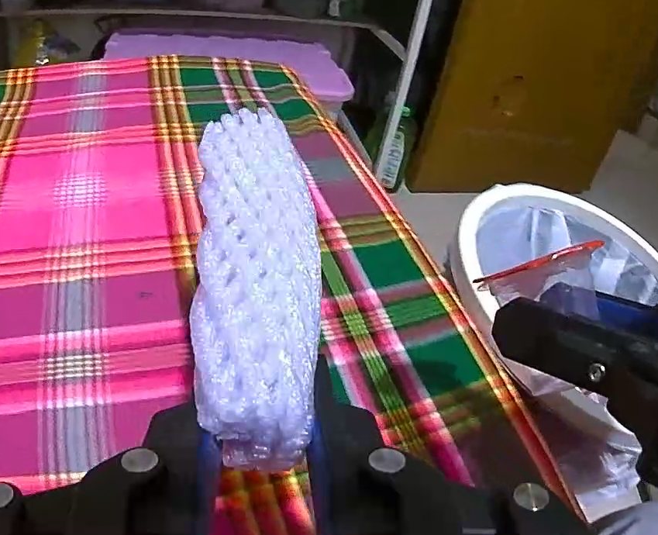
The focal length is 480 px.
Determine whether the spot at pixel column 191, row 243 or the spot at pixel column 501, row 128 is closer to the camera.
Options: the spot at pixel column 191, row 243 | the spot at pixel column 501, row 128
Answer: the spot at pixel column 191, row 243
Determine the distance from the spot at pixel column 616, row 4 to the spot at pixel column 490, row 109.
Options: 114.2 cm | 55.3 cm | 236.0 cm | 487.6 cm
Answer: 55.3 cm
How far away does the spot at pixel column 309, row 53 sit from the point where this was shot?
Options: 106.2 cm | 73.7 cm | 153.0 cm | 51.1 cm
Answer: 106.2 cm
